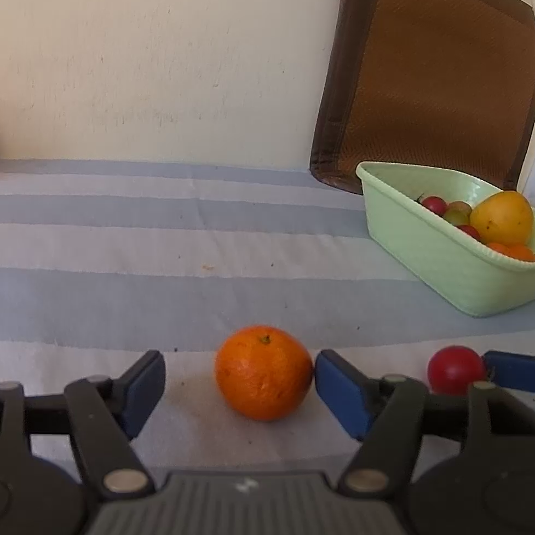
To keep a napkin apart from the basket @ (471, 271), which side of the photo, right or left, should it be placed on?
left
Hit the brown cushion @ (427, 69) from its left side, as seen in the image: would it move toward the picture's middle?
no
